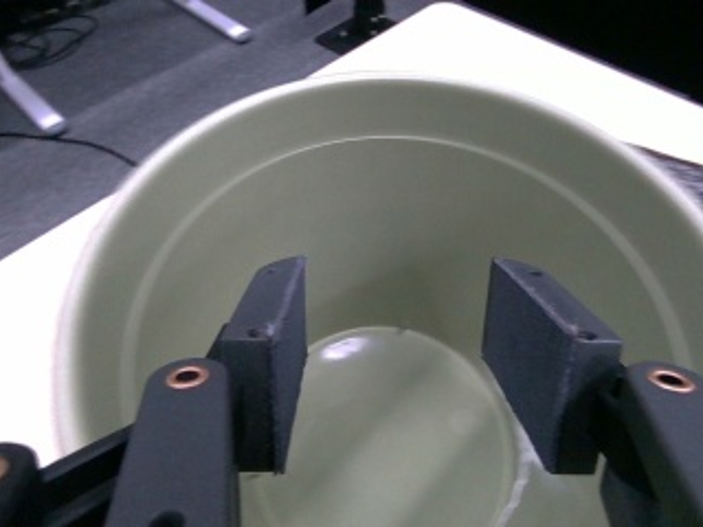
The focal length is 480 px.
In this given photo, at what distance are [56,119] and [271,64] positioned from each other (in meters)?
0.722

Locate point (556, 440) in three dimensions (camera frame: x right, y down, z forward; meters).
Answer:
(0.034, 0.030, 0.079)

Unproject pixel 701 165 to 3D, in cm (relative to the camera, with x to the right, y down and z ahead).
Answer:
(33.7, -9.4, 45.2)

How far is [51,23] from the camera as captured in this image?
6.200 feet

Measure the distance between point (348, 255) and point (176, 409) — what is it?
189 mm

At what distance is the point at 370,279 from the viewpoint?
254 mm

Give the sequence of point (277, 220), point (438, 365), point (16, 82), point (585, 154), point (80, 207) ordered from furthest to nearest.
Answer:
point (16, 82)
point (80, 207)
point (438, 365)
point (277, 220)
point (585, 154)

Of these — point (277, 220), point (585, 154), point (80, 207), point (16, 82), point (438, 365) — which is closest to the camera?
point (585, 154)

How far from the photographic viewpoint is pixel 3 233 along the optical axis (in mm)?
1287

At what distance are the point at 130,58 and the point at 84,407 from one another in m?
1.936

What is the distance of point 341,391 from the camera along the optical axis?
0.251 m

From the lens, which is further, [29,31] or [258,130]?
[29,31]

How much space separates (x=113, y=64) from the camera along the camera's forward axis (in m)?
1.723

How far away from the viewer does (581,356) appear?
2.90 inches

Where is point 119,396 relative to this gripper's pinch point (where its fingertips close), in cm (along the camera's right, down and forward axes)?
(-8.8, 3.7, 4.6)

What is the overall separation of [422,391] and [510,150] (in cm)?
13.0

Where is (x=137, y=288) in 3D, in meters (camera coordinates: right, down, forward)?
(-0.080, 0.009, 0.178)

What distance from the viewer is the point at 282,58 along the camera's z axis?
172.3 centimetres

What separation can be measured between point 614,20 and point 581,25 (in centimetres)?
11.7

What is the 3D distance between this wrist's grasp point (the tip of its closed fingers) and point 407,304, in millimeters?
149

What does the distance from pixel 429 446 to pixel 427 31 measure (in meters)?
0.529

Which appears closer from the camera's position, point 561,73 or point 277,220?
point 277,220

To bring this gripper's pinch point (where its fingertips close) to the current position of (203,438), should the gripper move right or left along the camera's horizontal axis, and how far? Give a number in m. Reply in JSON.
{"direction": "left", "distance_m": 0.028}

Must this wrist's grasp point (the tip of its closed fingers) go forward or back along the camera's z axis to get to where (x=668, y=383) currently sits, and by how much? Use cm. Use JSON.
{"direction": "back", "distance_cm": 4.5}

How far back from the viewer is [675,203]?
0.570 feet

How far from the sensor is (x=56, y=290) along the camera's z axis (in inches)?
15.01

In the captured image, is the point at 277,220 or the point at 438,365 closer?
the point at 277,220
